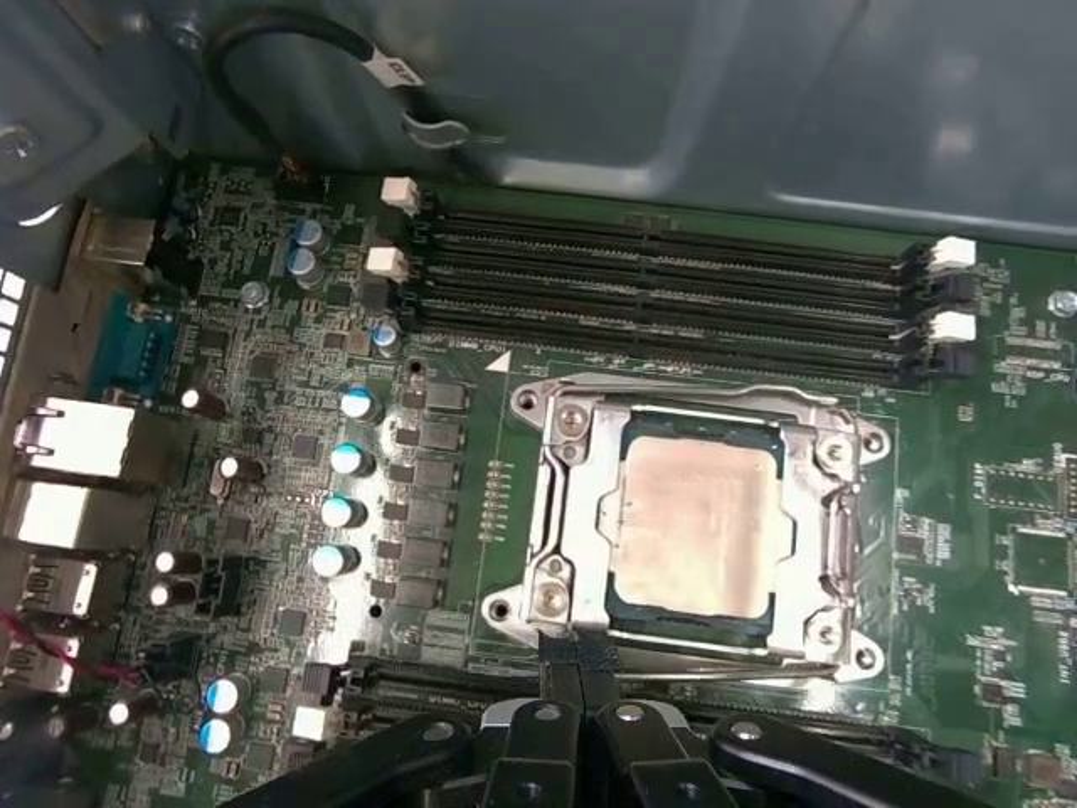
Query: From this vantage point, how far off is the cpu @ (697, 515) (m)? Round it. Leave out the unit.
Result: 0.17
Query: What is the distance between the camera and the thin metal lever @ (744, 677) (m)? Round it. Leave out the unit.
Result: 0.17
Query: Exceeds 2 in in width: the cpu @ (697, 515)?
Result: No
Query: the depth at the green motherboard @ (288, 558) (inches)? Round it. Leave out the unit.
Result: 7
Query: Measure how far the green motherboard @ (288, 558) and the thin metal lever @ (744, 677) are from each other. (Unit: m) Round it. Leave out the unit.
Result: 0.12
